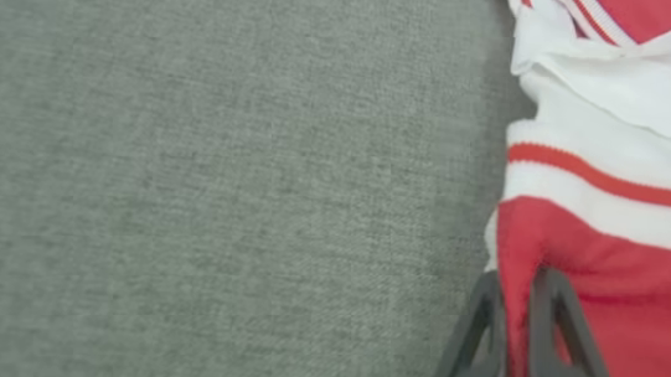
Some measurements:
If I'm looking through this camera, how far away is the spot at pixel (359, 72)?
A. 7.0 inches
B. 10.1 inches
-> A
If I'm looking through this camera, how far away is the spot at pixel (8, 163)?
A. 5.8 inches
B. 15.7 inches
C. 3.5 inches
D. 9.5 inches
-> A
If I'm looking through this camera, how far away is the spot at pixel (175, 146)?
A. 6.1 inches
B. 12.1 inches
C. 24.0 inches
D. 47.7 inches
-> A
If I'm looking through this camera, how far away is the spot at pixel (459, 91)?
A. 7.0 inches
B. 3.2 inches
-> A
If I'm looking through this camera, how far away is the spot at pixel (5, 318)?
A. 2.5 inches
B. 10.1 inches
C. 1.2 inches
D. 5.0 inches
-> D
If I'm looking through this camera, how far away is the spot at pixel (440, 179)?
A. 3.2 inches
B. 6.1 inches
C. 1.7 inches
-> B
